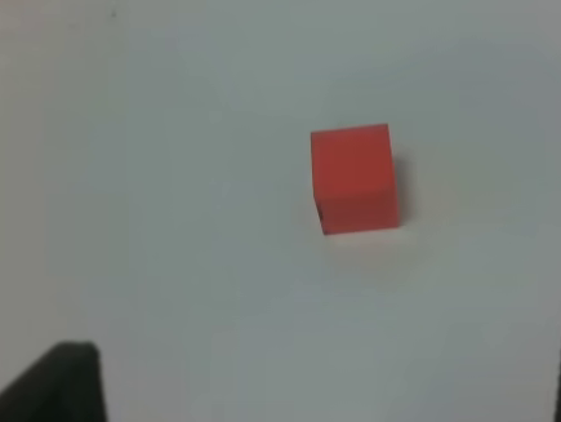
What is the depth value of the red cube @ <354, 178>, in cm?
The camera is 36.3 cm from the red cube @ <354, 178>.
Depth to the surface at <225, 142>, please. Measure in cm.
43.6 cm or so.
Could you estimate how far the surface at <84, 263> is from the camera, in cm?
I'd say 40.4 cm.
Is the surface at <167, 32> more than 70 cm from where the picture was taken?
no
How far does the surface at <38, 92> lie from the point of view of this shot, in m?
The surface at <38, 92> sits about 0.481 m away.
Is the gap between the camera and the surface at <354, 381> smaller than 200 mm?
no
